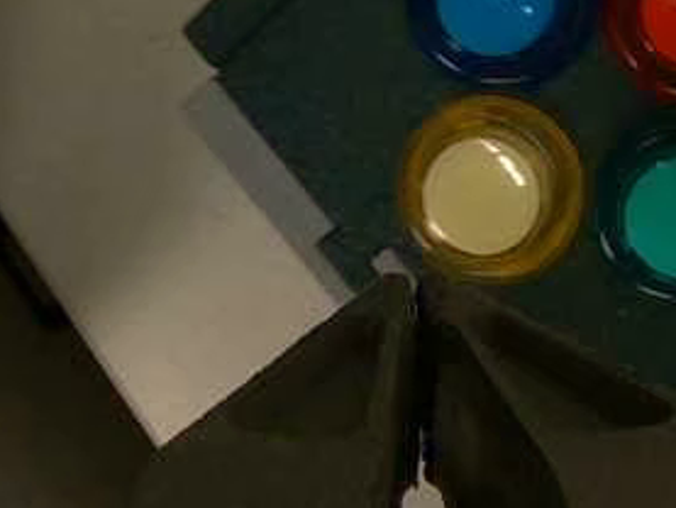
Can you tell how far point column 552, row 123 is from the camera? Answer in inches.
6.9
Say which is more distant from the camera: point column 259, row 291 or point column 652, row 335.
point column 259, row 291
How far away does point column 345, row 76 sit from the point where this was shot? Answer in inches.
7.3
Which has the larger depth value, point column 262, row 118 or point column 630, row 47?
point column 262, row 118
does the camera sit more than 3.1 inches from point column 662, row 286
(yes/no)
yes
